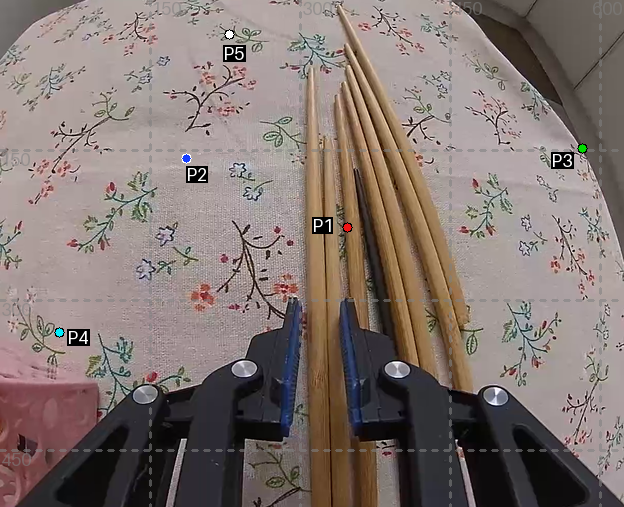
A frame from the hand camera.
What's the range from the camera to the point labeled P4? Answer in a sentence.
The point labeled P4 appears at a camera distance of 0.114 metres.

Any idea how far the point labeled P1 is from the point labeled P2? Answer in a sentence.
The point labeled P1 and the point labeled P2 sit about 0.089 metres from each other.

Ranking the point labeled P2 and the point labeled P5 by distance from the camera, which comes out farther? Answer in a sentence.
When the point labeled P2 and the point labeled P5 are compared by camera distance, the farther is the point labeled P5.

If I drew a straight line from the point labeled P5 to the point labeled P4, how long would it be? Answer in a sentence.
The real-world distance between the point labeled P5 and the point labeled P4 is approximately 0.210 metres.

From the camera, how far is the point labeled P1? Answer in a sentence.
The point labeled P1 has a depth from the camera of 0.149 metres.

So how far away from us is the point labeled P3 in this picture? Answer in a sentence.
The picture puts the point labeled P3 at a depth of 0.615 metres.

